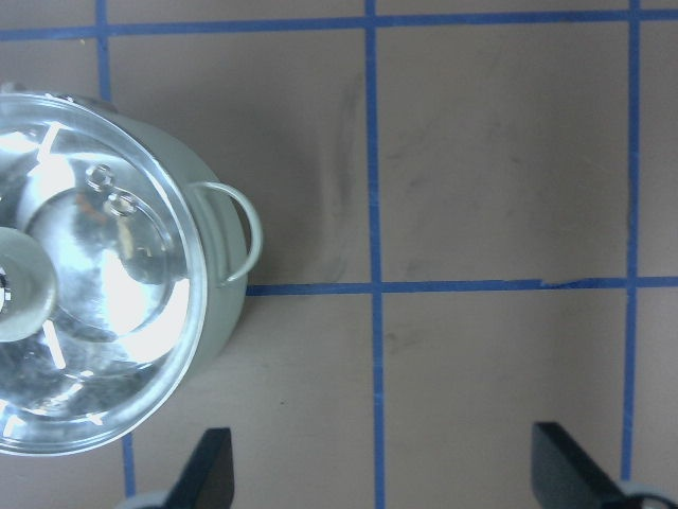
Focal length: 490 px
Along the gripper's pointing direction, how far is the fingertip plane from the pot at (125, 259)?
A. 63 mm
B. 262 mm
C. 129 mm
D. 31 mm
B. 262 mm
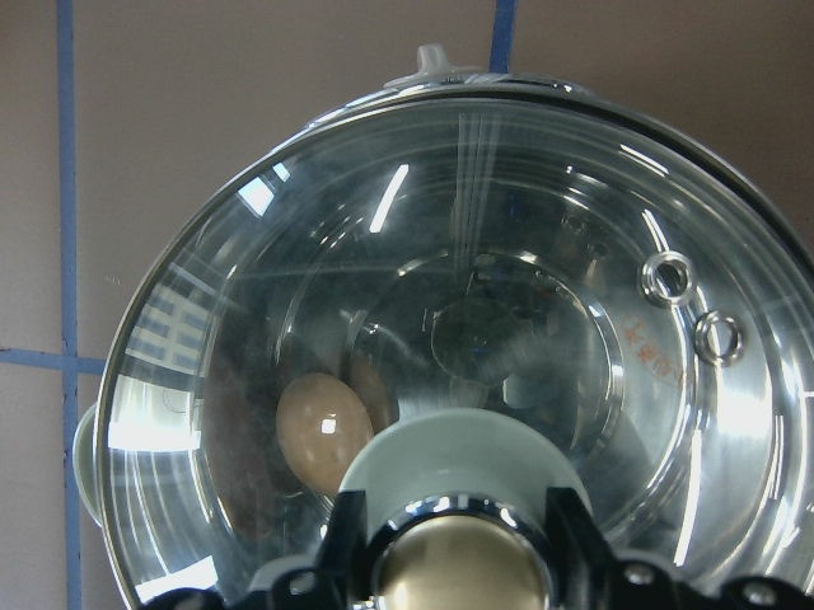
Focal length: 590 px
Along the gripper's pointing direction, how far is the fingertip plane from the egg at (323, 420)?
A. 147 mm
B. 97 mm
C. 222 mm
B. 97 mm
